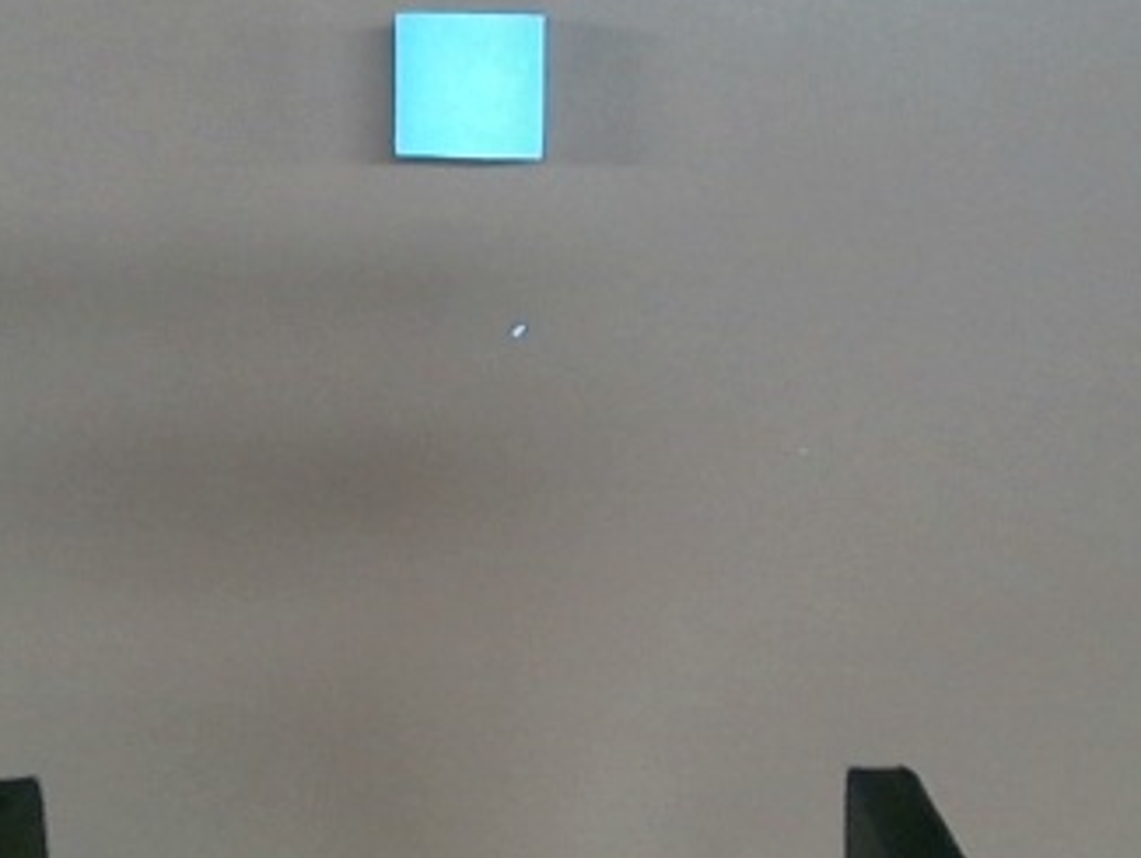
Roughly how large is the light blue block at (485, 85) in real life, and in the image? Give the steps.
Real size ≈ 6.0 cm
Endpoints: (397, 85), (544, 85)
Size in pixels = 544 - 397 = 147 px
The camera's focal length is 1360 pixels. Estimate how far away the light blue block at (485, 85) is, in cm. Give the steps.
Distance = focal length × real size / size in pixels = 1360 × 6.0 / 147 = 55.5 cm
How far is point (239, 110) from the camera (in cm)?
61.6
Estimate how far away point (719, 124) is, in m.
0.61
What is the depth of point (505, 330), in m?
0.63
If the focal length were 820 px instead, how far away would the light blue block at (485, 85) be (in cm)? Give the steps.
Distance = focal length × real size / size in pixels = 820 × 6.0 / 147 = 33.5 cm
